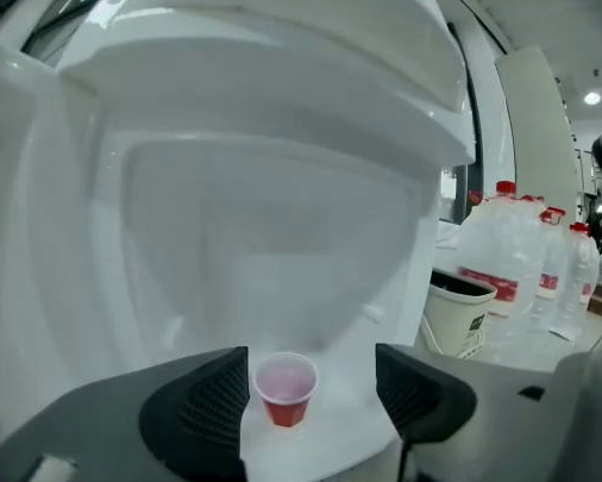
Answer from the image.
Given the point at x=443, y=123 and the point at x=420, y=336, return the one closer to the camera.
The point at x=443, y=123 is closer.
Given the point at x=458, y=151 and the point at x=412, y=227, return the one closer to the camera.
The point at x=458, y=151 is closer.
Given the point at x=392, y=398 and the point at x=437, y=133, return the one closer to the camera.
The point at x=392, y=398 is closer.
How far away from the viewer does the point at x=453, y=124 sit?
Close to 100 mm.
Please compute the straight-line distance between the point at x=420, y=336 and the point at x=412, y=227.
They're about 295 mm apart.
